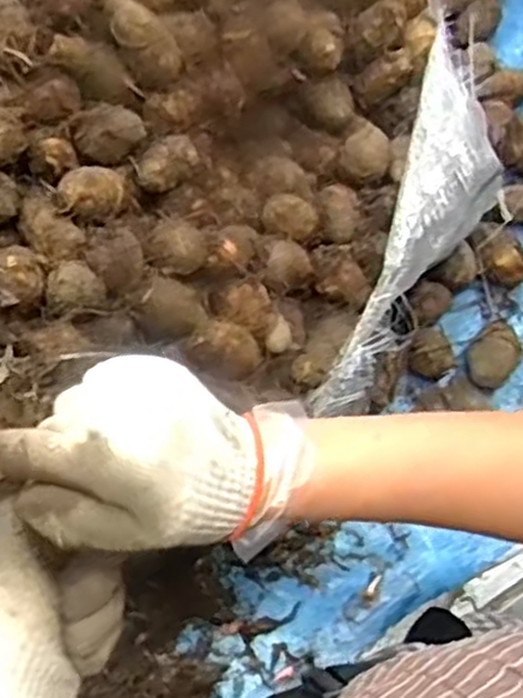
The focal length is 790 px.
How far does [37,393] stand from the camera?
1.608ft

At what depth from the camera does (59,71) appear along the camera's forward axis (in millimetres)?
527

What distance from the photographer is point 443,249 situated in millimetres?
612

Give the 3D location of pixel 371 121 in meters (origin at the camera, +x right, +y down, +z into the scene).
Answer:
(0.088, -0.182, 0.640)

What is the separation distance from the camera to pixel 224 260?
541 mm

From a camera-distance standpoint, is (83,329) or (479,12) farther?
(479,12)

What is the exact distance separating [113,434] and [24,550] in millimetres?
69

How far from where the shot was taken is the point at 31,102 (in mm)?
521

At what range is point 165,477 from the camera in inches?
13.96

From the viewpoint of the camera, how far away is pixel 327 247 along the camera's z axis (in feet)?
1.904

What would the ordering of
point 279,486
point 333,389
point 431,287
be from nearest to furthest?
point 279,486, point 333,389, point 431,287

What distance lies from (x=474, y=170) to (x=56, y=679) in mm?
441

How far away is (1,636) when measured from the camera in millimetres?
347

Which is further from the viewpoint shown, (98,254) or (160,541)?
(98,254)

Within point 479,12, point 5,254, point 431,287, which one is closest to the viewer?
point 5,254

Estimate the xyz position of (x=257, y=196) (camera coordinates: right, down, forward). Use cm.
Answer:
(-0.3, -11.0, 57.6)

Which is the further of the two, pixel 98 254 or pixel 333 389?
pixel 333 389

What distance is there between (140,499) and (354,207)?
31.7cm

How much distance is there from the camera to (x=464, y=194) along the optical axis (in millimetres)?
583

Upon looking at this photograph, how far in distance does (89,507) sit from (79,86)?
1.035 ft

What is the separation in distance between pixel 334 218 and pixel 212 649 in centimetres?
33.4

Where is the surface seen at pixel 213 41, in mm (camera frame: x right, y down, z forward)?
(-35, -221, 571)

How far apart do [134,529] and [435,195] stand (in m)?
0.340
